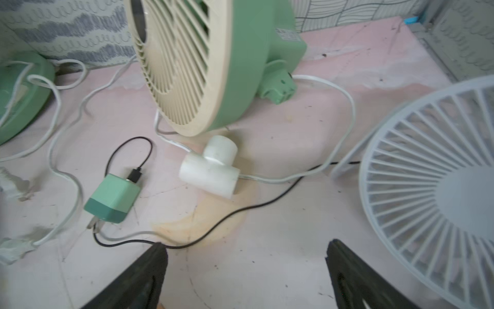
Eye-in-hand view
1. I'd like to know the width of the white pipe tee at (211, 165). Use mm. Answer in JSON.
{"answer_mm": 59}
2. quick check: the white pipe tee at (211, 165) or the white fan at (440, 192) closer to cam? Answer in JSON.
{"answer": "white fan"}
